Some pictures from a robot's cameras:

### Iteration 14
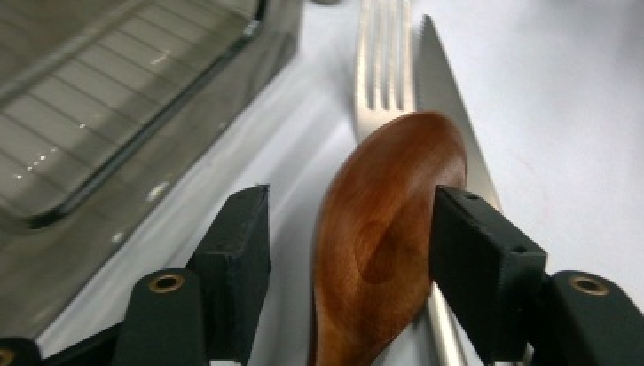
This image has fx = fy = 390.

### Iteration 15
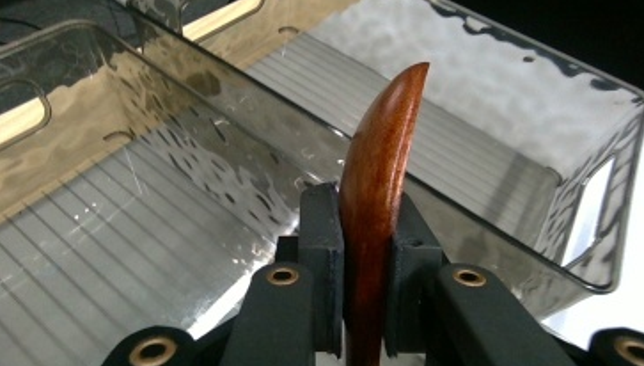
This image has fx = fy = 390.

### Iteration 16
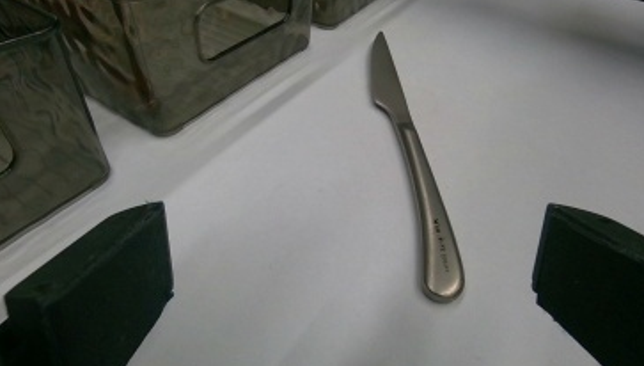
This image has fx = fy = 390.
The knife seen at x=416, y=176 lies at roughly 21 cm from the camera.
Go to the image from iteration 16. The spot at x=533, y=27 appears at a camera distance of 37 cm.
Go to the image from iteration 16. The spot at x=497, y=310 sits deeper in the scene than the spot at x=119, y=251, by 10 cm.
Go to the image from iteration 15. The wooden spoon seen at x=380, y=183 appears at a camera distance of 8 cm.
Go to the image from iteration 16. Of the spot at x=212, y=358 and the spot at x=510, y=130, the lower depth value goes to the spot at x=212, y=358.
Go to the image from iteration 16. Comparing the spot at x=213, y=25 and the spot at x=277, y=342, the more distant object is the spot at x=213, y=25.
